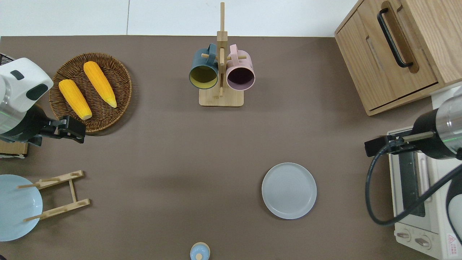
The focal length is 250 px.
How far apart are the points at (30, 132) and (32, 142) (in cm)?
12.8
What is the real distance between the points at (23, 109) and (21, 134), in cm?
5.8
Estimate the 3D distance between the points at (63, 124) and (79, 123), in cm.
3.9
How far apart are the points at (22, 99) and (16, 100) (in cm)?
1.1
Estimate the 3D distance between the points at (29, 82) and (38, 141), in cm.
22.0
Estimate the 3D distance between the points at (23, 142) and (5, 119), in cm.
17.1
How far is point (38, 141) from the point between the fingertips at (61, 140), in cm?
4.3
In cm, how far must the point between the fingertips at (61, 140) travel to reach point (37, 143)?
4.4
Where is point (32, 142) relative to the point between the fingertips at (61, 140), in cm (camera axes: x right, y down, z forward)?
-4.0, 0.3, -2.9
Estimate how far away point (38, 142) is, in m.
0.543
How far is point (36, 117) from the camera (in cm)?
42.4
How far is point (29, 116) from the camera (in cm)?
40.9
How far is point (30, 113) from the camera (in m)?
0.411
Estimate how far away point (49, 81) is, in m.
0.398
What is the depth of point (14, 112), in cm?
37.1
